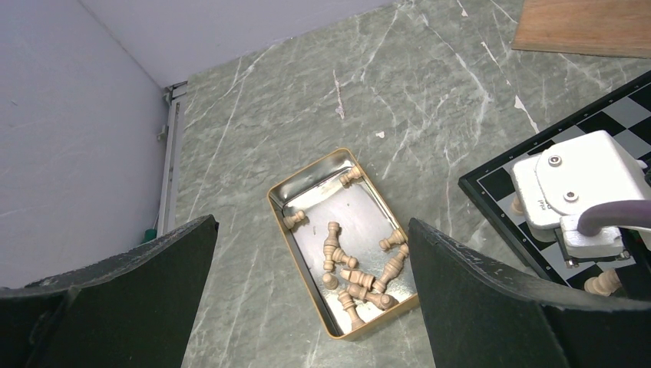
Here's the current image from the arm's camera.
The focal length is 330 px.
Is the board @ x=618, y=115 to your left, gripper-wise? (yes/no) no
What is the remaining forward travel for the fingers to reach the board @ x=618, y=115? 21.0 cm
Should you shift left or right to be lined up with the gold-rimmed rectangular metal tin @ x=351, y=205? right
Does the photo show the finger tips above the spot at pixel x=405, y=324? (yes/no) yes
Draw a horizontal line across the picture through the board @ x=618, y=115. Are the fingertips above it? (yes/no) no
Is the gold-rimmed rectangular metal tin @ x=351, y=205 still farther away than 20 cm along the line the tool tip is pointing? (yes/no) no
